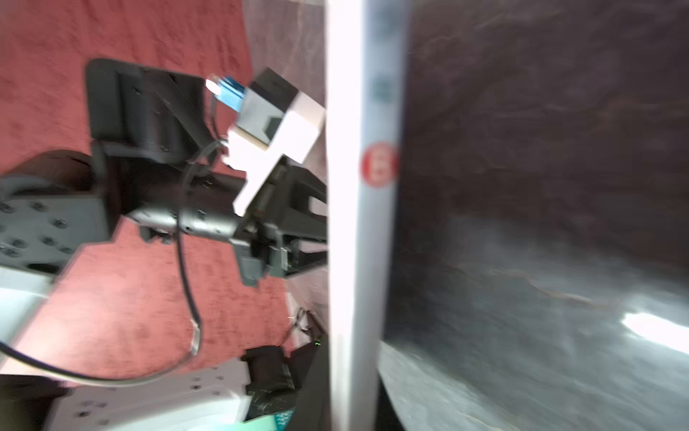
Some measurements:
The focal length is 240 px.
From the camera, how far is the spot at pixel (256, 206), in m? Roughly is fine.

It's roughly 0.19 metres from the lens.

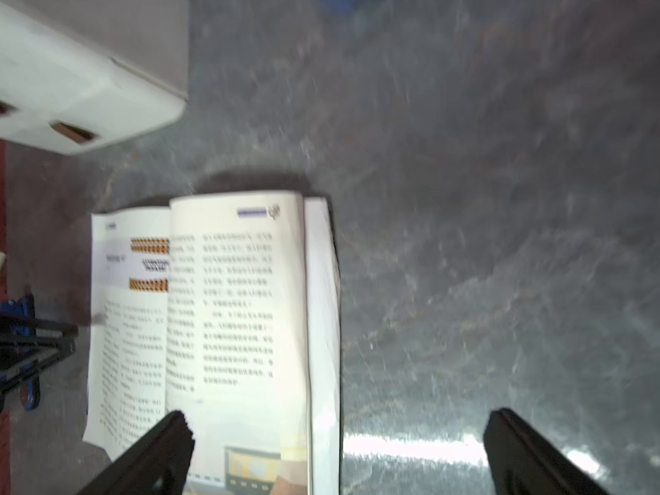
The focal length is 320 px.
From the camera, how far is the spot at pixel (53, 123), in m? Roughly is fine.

It's roughly 0.36 metres from the lens.

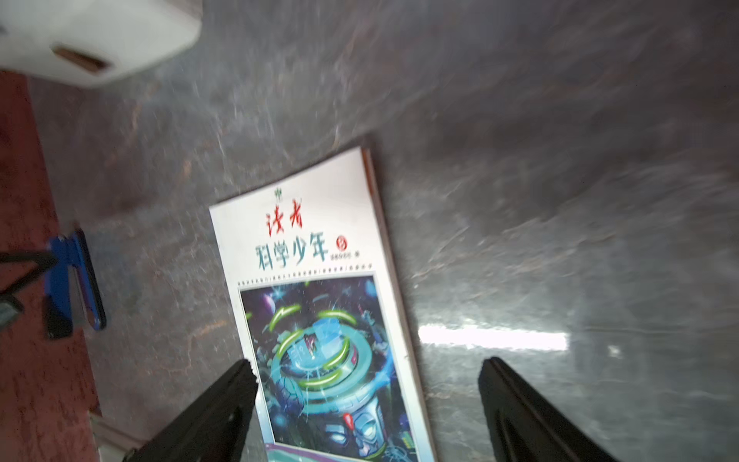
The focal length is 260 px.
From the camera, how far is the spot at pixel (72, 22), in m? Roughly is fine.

It's roughly 0.22 metres from the lens.

